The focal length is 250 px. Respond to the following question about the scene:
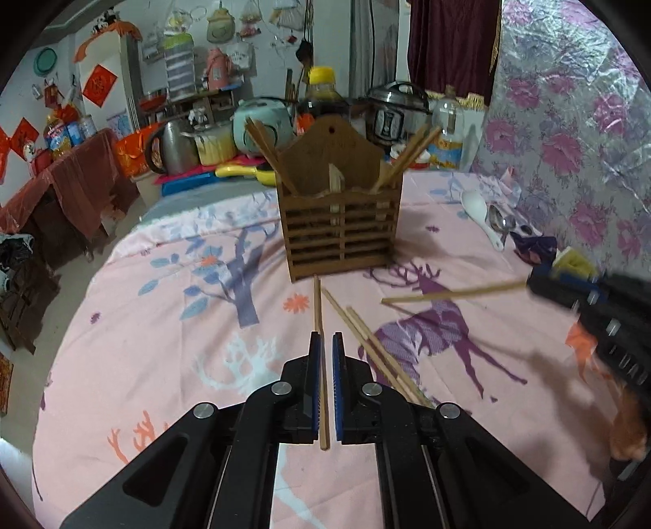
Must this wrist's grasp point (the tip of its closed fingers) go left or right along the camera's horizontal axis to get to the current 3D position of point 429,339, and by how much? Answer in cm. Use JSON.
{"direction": "right", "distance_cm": 11.2}

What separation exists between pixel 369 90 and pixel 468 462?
1.098 metres

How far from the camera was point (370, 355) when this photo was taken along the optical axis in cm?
23.8

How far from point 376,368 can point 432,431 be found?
172 mm

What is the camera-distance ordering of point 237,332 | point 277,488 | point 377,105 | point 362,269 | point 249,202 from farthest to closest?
point 377,105
point 249,202
point 362,269
point 237,332
point 277,488

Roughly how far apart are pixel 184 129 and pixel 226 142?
0.619 feet

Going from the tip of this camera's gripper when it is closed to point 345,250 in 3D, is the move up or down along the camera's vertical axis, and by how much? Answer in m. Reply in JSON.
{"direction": "up", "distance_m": 0.068}

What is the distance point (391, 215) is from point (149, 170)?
1925mm

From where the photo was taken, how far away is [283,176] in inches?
9.55

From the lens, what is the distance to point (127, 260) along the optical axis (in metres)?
0.378

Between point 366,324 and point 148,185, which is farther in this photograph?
point 148,185

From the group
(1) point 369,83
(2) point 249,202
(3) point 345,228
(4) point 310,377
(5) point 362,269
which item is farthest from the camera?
(1) point 369,83

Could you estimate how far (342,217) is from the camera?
0.938ft

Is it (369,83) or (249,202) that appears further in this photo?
(369,83)

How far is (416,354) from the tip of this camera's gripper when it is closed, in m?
0.151

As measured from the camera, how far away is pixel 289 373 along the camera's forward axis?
0.091 metres

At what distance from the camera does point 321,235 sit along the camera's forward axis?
0.984ft

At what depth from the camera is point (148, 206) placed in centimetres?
155.4

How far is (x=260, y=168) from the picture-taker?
2.038 feet

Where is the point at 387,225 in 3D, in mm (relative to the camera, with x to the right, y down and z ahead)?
(77, -65, 305)

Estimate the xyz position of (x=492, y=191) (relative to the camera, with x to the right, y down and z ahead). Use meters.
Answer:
(0.461, -0.237, 0.558)

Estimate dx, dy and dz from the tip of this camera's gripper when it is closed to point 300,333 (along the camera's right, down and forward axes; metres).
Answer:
(-0.028, 0.026, 0.132)

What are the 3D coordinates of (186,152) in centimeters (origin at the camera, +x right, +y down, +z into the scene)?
(-53.2, -47.2, 75.9)

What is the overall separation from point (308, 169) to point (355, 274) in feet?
0.495

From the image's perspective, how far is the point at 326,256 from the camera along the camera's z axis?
321mm

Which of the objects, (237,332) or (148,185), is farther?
(148,185)

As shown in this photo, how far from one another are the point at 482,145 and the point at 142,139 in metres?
2.025
